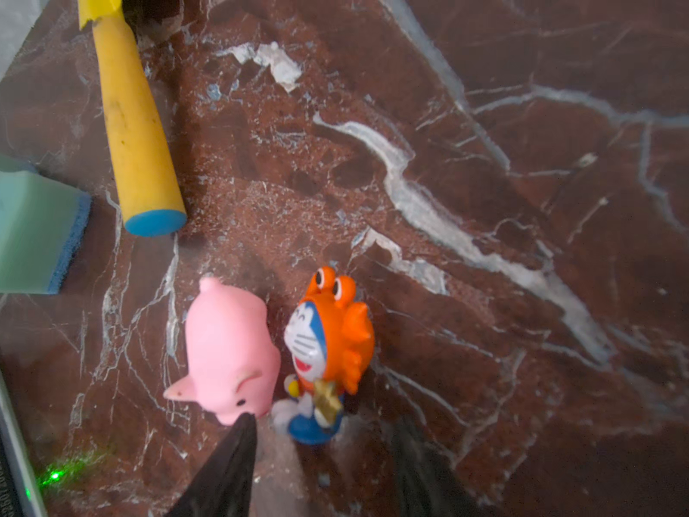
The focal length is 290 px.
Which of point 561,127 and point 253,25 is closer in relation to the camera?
point 561,127

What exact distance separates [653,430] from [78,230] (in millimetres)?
250

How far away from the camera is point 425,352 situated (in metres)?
0.101

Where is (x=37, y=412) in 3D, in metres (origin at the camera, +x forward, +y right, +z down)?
(0.148, -0.172, 0.081)

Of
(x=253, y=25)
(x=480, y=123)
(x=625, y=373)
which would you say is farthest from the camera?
(x=253, y=25)

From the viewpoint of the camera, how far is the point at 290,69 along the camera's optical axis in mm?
134

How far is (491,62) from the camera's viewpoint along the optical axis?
0.359 ft

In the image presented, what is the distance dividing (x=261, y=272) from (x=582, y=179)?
0.115 m

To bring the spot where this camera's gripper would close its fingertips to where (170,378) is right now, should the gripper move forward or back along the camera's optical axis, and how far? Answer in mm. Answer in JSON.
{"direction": "forward", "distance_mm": 34}

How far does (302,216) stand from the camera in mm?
121

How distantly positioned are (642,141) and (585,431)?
0.081m

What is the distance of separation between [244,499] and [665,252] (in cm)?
13.5

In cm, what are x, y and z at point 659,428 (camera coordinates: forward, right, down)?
(8.4, 8.2, 4.2)

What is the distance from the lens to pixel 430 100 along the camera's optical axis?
11.3 centimetres

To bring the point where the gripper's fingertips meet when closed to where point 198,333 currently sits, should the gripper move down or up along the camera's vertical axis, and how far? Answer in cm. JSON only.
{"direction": "up", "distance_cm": 2.7}

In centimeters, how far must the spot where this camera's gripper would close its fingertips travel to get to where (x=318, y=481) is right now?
2.6

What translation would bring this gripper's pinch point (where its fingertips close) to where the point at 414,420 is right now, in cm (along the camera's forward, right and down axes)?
(0.5, 3.2, -0.1)

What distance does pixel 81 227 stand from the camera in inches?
6.08

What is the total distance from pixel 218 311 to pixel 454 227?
0.086 metres

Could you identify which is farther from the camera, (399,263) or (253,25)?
(253,25)

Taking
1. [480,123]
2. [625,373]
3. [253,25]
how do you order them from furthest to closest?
[253,25] → [480,123] → [625,373]

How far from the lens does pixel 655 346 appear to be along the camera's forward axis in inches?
3.40

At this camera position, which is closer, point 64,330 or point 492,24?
point 492,24

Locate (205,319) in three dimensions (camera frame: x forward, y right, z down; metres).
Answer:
(0.096, -0.048, 0.020)

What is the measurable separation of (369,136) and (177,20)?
14.1 centimetres

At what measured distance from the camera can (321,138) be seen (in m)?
0.124

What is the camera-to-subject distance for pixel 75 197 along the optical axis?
0.149 metres
